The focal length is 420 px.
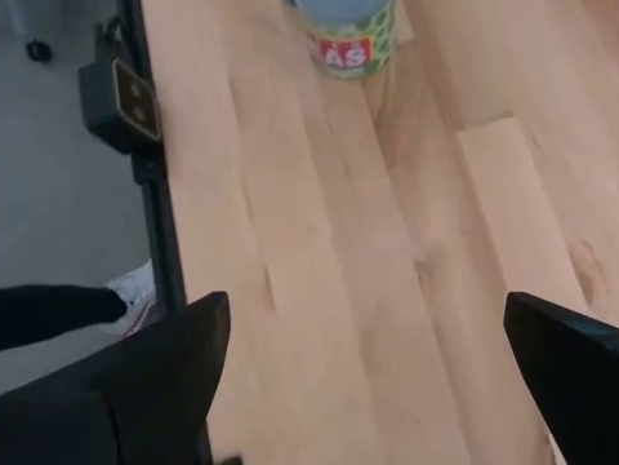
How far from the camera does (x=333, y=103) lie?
0.292 meters

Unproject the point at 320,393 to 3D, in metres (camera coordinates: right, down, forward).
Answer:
(0.007, 0.096, 0.248)

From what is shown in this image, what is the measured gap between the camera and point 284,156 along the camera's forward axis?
0.288 m

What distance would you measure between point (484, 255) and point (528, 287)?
3.2 cm

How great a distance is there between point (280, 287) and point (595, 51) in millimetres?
265

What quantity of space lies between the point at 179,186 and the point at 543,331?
0.845 feet

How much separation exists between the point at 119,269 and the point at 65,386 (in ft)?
4.048

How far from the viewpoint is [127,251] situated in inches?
47.15

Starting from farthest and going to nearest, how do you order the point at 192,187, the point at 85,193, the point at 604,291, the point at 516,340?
the point at 85,193 > the point at 192,187 > the point at 604,291 > the point at 516,340

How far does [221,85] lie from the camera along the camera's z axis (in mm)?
310

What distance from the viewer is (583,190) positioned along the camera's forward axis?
0.250 metres

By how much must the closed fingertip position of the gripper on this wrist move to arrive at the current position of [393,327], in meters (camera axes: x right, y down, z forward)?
(0.035, 0.038, 0.141)

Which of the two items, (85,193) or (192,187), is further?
(85,193)

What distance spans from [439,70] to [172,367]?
0.275 meters

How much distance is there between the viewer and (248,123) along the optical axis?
29.9 cm

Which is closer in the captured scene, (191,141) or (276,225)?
(276,225)

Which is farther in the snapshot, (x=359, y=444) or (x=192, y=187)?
(x=192, y=187)

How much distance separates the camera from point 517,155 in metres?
0.262

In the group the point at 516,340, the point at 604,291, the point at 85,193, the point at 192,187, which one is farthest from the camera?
the point at 85,193

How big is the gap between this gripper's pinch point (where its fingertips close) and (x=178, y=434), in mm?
54

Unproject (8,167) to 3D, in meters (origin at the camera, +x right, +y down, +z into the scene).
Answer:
(-0.941, -0.204, 1.347)

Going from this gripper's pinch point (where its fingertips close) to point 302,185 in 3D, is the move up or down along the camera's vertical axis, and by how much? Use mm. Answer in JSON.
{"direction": "up", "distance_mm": 51}

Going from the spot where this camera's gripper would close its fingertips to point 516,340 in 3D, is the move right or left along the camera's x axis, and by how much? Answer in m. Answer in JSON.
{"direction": "right", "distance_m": 0.034}

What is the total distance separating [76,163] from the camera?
1305 millimetres

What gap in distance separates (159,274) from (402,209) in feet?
0.548

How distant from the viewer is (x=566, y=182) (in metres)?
0.253

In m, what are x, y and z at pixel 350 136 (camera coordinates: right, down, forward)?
(0.028, -0.066, 0.284)
